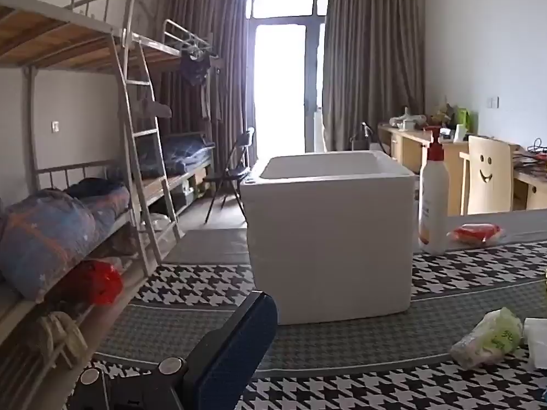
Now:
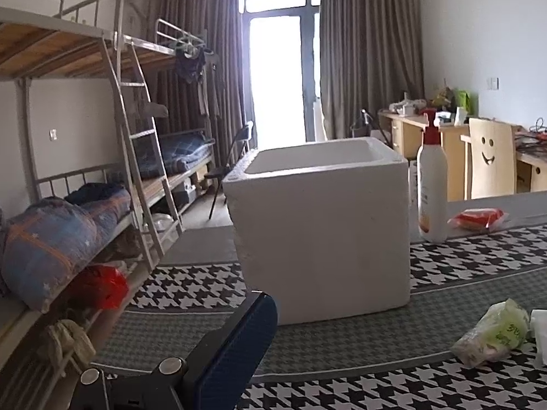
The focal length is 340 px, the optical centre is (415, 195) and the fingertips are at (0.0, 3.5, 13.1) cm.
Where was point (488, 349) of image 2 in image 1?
[484, 352]
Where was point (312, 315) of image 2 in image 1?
[315, 316]
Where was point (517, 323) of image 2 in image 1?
[511, 330]
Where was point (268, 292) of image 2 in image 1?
[269, 292]
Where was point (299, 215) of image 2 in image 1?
[311, 221]
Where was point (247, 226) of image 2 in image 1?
[260, 228]
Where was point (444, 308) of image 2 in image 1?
[442, 315]
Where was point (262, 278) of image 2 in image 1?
[271, 279]
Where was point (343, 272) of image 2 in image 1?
[348, 277]
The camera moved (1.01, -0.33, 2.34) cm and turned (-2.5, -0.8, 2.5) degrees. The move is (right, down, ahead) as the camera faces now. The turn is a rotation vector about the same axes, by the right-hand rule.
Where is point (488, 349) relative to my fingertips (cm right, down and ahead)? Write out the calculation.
Match in image 1: (484, 352)
Lens distortion: large, but it has little effect on this depth
With the camera's turn undone = (484, 352) rotated by (2.5, 0.8, -2.5) degrees = (494, 332)
Disparity in y = 332 - 349 = -17 px
Pixels from centre = 332 - 195 = 137 px
Depth = (focal length · move down - pixels from centre · move ahead) / disparity = (340 · (-0.33) - 137 · 2.34) / (-17) = (-112.2 - 320.58) / (-17) = -432.78 / (-17) = 25.5 cm
Right of the camera ≈ 6.0 cm
Down from the camera ≈ 12.7 cm
Offset = (right, down, depth) - fingertips = (6.0, 12.7, 25.5) - (0.0, 3.5, 13.1) = (6.0, 9.2, 12.4) cm
Between the fingers? no
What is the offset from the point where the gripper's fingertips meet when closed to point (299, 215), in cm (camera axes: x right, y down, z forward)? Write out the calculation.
Match in image 1: (311, 221)
Lens distortion: too large to triangulate
Estimated depth ≈ 28.9 cm
Right of the camera ≈ -10.3 cm
Down from the camera ≈ 1.8 cm
Offset = (right, down, depth) - fingertips = (-10.3, 1.8, 28.9) - (0.0, 3.5, 13.1) = (-10.3, -1.7, 15.8) cm
Between the fingers? no
